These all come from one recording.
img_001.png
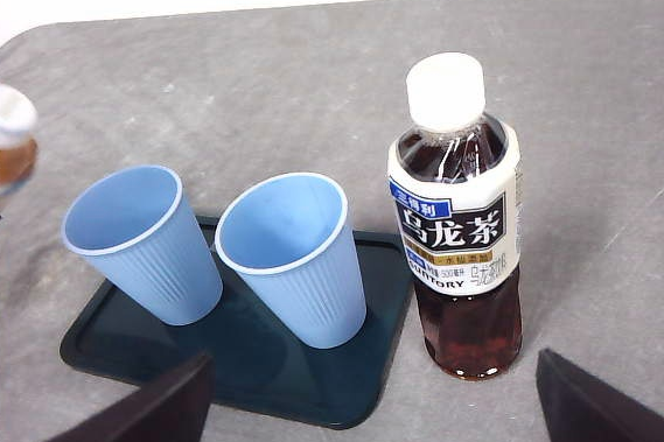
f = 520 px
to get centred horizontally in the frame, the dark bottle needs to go left.
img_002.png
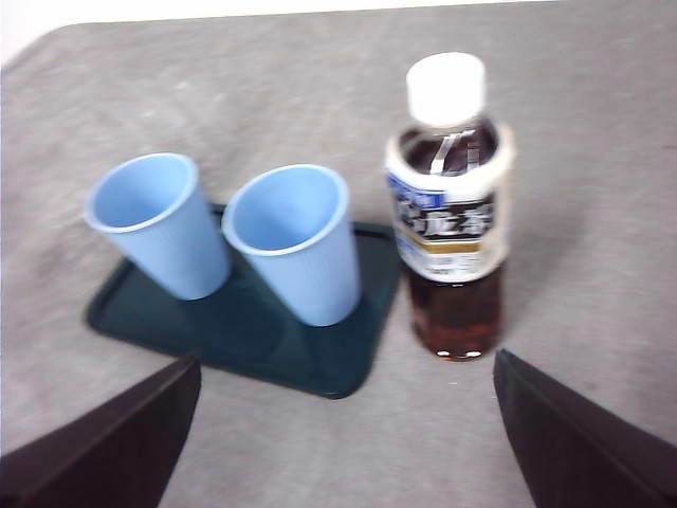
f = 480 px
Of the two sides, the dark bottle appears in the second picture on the right.
